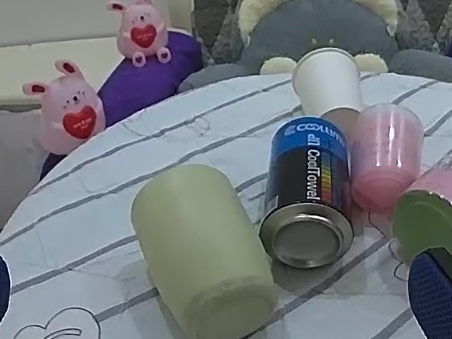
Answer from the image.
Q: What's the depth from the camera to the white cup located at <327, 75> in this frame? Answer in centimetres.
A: 45.6 centimetres.
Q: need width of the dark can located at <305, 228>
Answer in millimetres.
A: 59 millimetres.
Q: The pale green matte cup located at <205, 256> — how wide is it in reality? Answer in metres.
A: 0.072 metres.
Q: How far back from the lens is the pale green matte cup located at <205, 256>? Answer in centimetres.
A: 27.3 centimetres.
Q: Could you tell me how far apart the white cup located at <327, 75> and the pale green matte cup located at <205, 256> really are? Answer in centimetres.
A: 24.8 centimetres.
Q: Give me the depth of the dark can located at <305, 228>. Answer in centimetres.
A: 30.6 centimetres.
